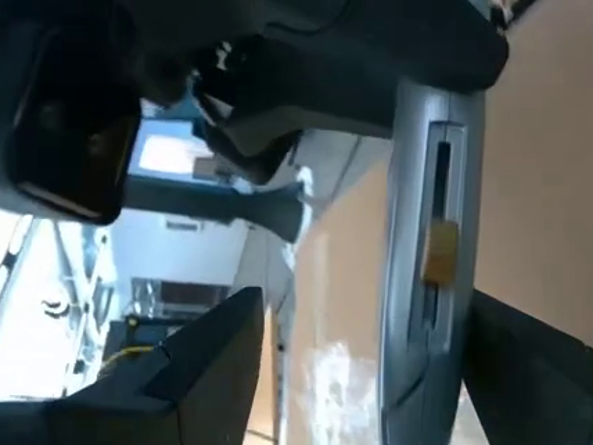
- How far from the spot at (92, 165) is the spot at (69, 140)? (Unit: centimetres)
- 1.1 cm.
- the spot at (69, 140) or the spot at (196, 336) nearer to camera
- The spot at (196, 336).
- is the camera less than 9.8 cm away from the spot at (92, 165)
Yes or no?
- No.
